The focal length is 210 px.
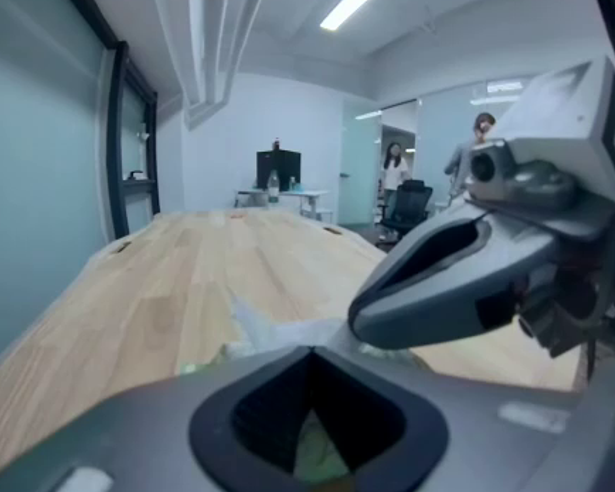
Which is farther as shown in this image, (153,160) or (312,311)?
(153,160)

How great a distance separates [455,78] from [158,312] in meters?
3.90

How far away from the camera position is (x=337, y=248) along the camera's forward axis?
0.56 metres

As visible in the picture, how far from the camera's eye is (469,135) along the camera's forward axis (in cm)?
228.9

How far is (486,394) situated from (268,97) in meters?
3.74

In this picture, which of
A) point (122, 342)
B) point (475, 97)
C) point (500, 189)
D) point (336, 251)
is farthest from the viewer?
point (475, 97)

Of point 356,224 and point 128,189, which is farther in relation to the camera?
point 356,224

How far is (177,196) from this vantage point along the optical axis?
75.85 inches

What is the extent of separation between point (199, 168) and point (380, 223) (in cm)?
267.8

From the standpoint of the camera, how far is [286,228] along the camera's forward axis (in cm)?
76.7

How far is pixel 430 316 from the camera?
0.08 meters

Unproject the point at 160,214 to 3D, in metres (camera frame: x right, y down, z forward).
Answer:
(-0.791, -0.166, 1.021)

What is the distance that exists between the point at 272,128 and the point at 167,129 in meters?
1.74

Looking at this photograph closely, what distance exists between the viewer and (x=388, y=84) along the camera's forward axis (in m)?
3.27

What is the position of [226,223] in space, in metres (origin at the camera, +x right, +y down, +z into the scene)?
(-0.331, -0.092, 0.838)

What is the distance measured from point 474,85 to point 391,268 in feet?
11.94

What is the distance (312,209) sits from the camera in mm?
2663

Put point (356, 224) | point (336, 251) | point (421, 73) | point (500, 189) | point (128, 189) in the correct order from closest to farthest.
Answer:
point (500, 189) < point (336, 251) < point (128, 189) < point (421, 73) < point (356, 224)

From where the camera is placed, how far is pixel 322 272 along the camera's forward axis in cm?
41.3

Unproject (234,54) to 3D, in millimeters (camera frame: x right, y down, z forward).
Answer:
(-638, -1661, 1433)

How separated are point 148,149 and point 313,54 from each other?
3.15 m

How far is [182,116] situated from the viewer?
1714mm

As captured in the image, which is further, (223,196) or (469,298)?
(223,196)
